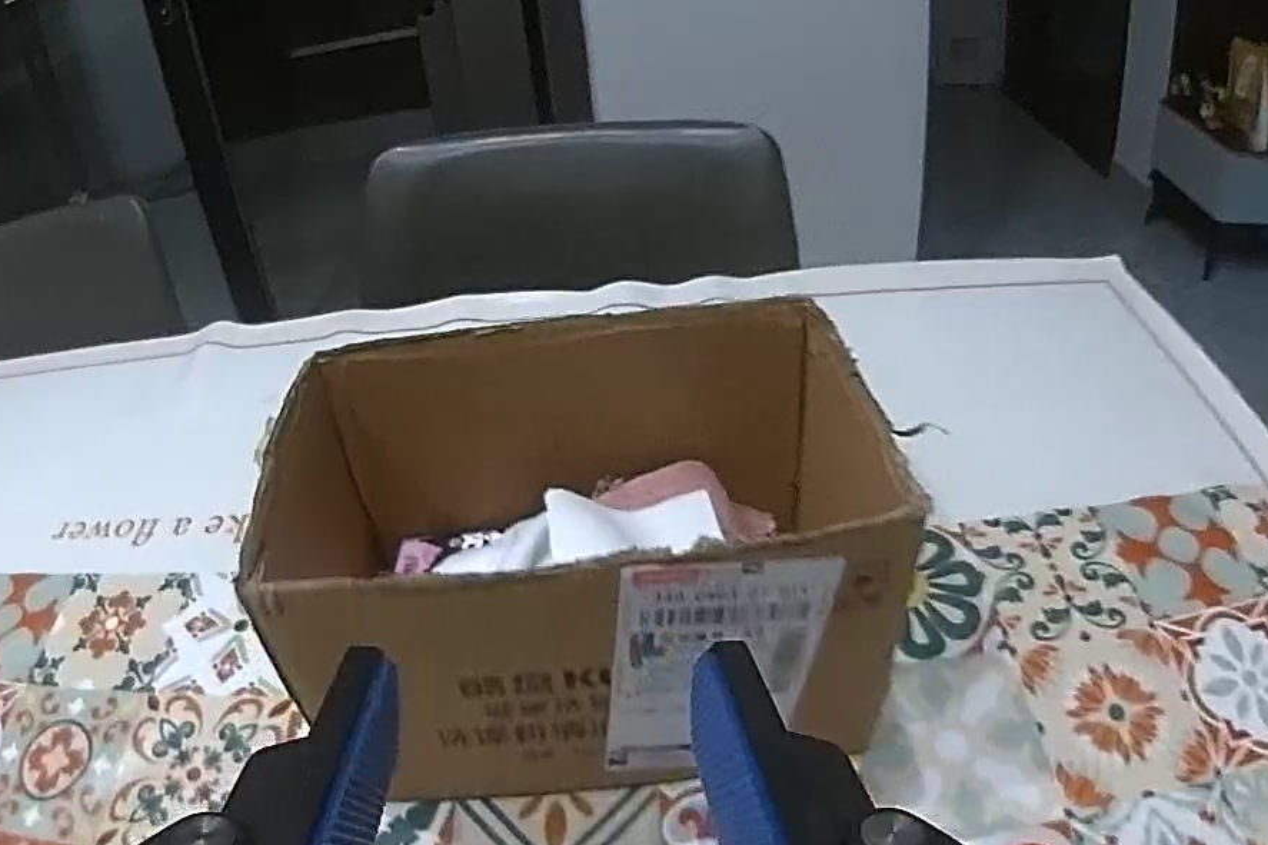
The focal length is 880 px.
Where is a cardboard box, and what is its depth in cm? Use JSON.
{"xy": [548, 679], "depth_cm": 30.4}
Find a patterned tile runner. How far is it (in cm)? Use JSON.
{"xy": [1152, 679], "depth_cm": 34.9}
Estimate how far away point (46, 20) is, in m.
1.40
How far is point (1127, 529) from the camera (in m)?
0.43
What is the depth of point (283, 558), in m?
0.32
